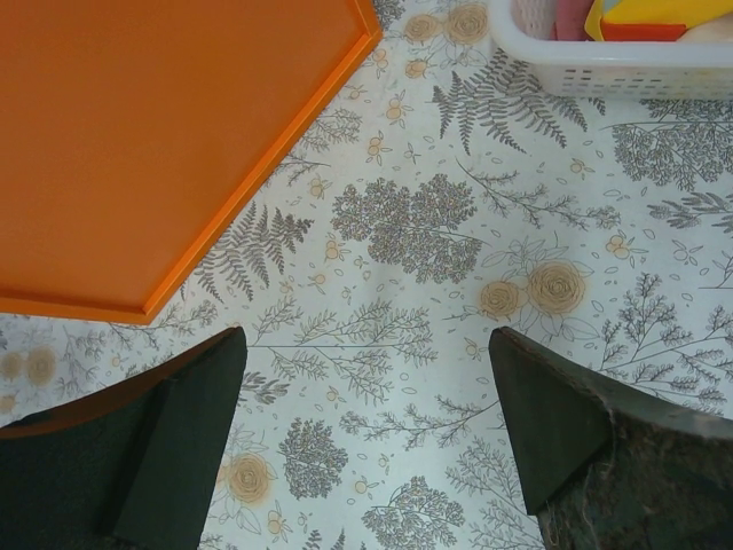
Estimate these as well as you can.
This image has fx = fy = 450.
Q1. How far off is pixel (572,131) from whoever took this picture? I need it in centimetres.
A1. The camera is 34.1 centimetres from pixel (572,131).

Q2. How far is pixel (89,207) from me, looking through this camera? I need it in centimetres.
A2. It's roughly 30.3 centimetres from the lens.

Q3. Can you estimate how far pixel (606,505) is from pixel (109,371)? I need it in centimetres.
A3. Around 45.8 centimetres, point to point.

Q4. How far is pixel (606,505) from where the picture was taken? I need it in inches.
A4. It's 3.1 inches away.

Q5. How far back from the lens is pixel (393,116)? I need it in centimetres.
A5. It's 38.6 centimetres away.

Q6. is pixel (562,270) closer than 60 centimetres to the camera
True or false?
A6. true

